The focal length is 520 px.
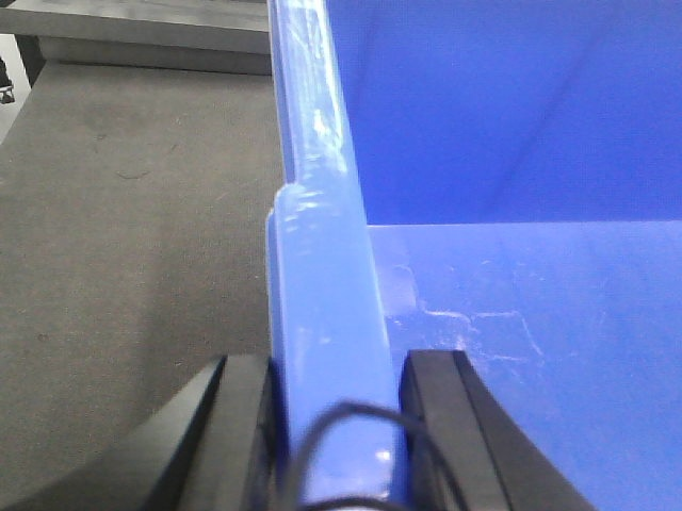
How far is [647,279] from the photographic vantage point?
13.57 inches

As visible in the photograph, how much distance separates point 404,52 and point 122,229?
452mm

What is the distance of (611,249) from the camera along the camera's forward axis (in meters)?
0.35

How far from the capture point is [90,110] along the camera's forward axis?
75.1 centimetres

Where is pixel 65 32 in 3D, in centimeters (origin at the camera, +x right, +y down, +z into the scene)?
(-38.6, -29.6, 78.1)

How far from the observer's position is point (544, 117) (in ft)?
0.92

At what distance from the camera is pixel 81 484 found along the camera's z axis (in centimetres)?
6.6

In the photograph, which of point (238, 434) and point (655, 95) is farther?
point (655, 95)

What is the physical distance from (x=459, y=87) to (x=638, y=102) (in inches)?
3.87

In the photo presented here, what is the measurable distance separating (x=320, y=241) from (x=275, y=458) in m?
0.04

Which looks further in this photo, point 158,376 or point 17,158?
point 17,158

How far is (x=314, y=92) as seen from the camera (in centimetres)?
14.8

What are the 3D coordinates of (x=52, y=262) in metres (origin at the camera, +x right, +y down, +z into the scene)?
(-0.285, 0.031, 0.550)

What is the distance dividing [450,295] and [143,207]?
42.8 centimetres

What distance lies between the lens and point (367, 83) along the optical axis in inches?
9.81

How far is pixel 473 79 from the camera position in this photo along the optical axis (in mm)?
254

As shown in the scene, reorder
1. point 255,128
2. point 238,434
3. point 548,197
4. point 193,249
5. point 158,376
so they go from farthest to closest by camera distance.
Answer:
1. point 255,128
2. point 193,249
3. point 158,376
4. point 548,197
5. point 238,434
